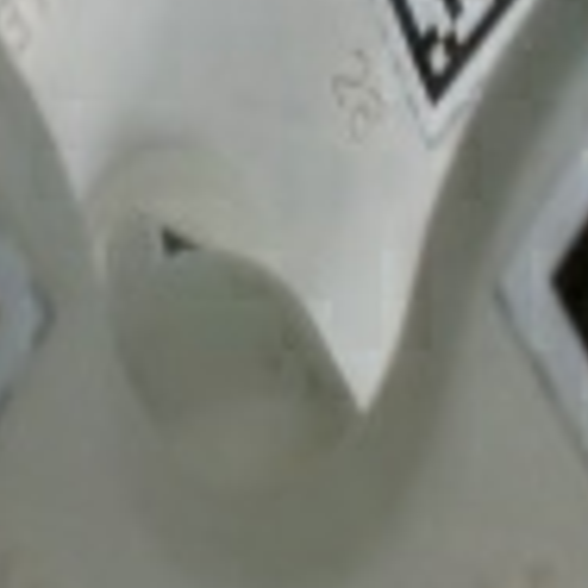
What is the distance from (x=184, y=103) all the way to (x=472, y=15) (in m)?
0.053

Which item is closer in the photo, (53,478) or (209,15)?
(53,478)

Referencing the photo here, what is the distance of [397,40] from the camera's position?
0.182 meters

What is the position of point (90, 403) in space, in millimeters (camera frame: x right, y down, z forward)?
(-14, 4, 66)

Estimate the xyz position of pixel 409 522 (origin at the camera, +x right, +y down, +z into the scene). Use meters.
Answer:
(0.008, 0.009, 0.070)

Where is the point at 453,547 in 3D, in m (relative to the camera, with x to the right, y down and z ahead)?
(0.011, 0.010, 0.071)

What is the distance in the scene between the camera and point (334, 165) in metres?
0.183

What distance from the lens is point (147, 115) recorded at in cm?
17.6

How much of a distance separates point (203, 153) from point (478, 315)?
0.116 metres

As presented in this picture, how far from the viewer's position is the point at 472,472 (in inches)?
2.74

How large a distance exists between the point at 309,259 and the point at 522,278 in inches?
4.67

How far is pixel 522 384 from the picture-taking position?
0.068m

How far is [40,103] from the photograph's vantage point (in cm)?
17.2

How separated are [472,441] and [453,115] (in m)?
0.121

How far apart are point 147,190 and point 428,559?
11.3cm

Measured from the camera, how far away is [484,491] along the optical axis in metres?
0.070

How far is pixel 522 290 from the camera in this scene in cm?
6.7

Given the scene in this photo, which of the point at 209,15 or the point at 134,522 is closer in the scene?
the point at 134,522

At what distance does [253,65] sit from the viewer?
17.8cm
